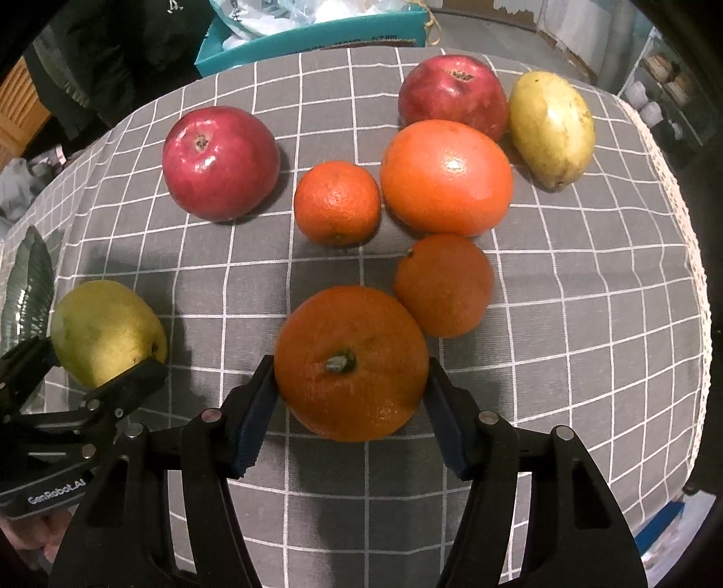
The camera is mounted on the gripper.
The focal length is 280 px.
Operator: Distance of the orange at [351, 362] from the lens, in inches?
Robot: About 2.9 in
Operator: Judging by the image, how wide do you think the orange at [351, 362] is, in inches?
Robot: About 1.9 in
